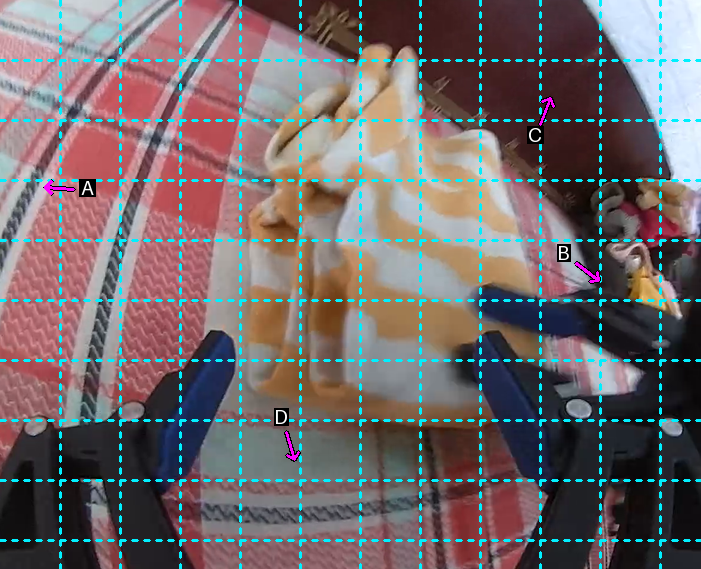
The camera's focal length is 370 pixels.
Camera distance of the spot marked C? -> The camera is 37.4cm from the spot marked C.
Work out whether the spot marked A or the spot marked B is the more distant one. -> the spot marked B
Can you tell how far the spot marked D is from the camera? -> Approximately 12.1cm.
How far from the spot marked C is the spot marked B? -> It comes to 28.4cm.
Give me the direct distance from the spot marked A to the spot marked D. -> They're about 13.6cm apart.
